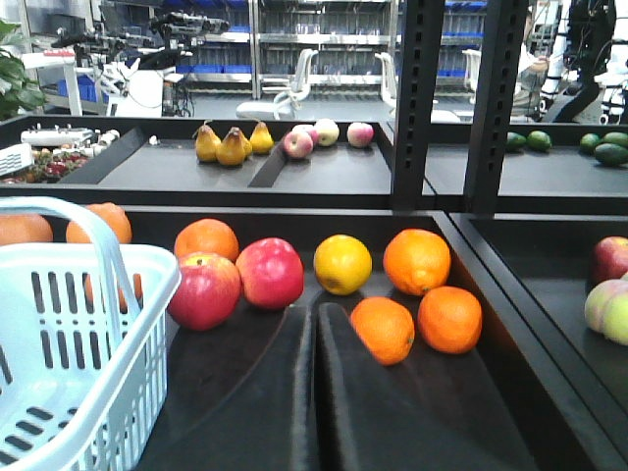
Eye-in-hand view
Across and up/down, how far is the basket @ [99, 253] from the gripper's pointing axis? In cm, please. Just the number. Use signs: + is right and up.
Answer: -14.1, -6.1
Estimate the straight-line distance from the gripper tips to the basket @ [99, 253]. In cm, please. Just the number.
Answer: 24.5
